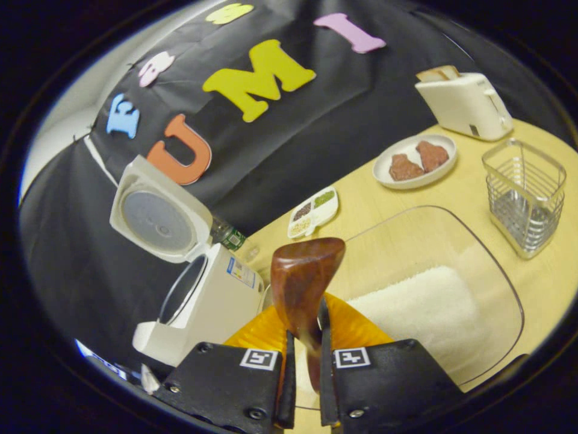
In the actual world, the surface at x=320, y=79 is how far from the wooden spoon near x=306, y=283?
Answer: about 0.769 m
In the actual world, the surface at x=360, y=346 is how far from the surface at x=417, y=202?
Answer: about 0.302 m
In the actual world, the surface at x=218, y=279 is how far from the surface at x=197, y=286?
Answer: about 0.036 m
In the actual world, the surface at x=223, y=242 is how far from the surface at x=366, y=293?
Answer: about 0.440 m
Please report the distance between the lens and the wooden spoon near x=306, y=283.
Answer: about 0.078 m
